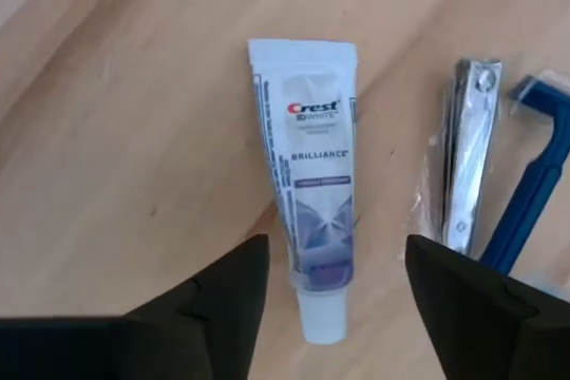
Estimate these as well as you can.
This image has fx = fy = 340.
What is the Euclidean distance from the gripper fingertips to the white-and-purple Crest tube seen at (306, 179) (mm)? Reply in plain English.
About 26 mm from the white-and-purple Crest tube seen at (306, 179).
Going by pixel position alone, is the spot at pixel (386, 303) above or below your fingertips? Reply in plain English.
In the photo, the spot at pixel (386, 303) is below the fingertips.
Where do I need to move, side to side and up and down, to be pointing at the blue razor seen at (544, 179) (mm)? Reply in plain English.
Adjust 80 mm right and 16 mm up.
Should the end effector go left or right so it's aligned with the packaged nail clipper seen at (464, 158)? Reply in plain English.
Going by the photo, right.
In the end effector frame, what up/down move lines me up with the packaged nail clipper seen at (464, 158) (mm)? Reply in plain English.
Nudge it 24 mm up.
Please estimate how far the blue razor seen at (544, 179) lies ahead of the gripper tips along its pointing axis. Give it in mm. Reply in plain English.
That'd be 28 mm.
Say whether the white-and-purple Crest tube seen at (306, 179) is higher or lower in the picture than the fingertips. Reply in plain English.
The white-and-purple Crest tube seen at (306, 179) is higher in the picture.
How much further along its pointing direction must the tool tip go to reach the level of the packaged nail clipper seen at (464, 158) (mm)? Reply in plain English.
Approx. 27 mm.
